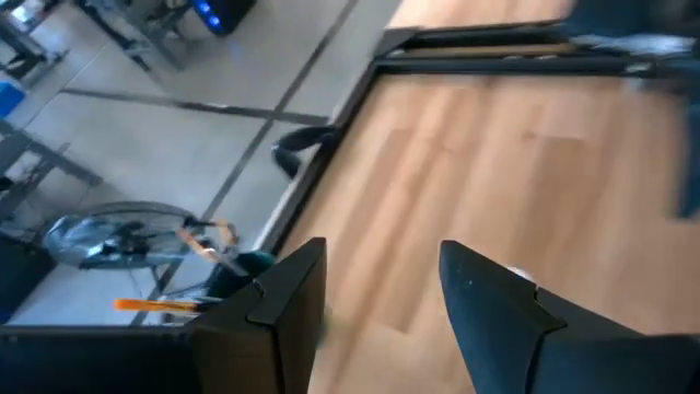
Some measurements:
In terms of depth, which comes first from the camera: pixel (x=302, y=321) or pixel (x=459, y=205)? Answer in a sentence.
Looking at pixel (x=302, y=321) and pixel (x=459, y=205), the camera sits closer to pixel (x=302, y=321).

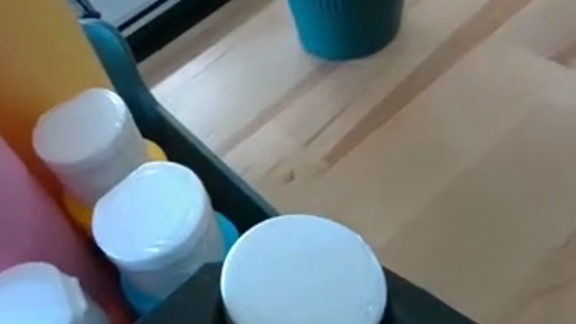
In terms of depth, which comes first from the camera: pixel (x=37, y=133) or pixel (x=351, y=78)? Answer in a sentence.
Looking at pixel (x=37, y=133) and pixel (x=351, y=78), the camera sits closer to pixel (x=37, y=133).

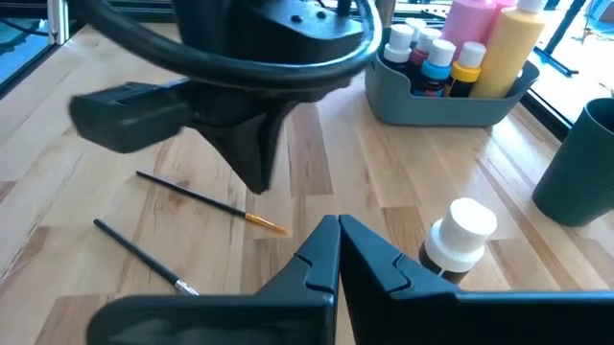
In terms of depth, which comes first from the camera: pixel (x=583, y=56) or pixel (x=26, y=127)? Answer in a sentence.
Looking at pixel (x=583, y=56) and pixel (x=26, y=127), the camera sits closer to pixel (x=26, y=127).

